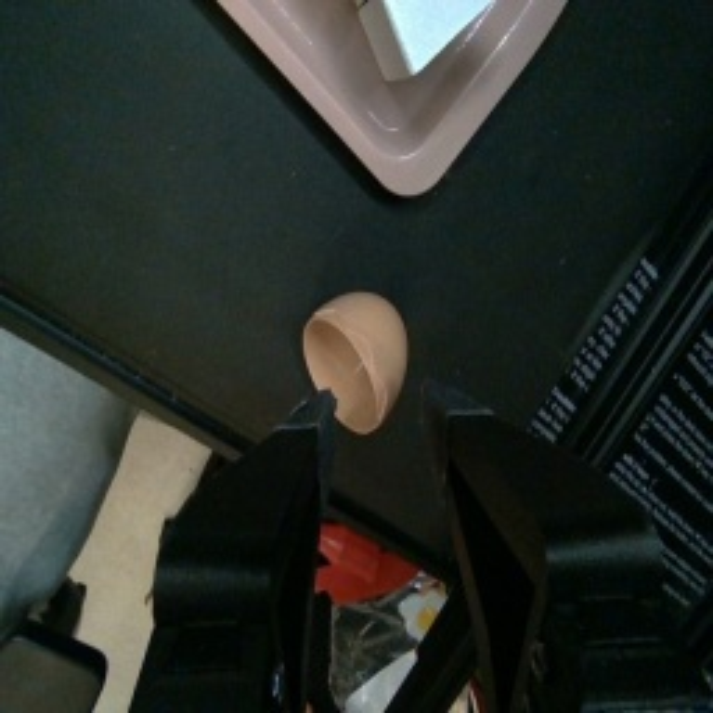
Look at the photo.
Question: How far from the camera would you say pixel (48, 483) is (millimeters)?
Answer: Roughly 326 mm

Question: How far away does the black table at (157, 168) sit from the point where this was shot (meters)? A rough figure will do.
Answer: Roughly 0.18 m

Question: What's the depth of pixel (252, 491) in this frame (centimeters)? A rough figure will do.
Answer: Roughly 9 cm

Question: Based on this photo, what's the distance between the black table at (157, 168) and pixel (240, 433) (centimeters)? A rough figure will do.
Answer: Roughly 10 cm

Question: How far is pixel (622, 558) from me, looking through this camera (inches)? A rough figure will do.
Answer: Roughly 3 in

